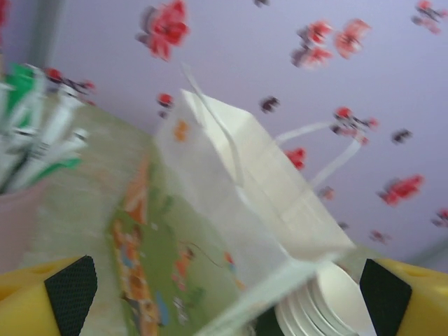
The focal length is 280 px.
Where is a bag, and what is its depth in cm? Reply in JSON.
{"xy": [213, 239], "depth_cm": 24.2}
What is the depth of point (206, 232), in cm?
24.9
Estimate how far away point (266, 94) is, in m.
0.61
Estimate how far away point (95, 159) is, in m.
0.53
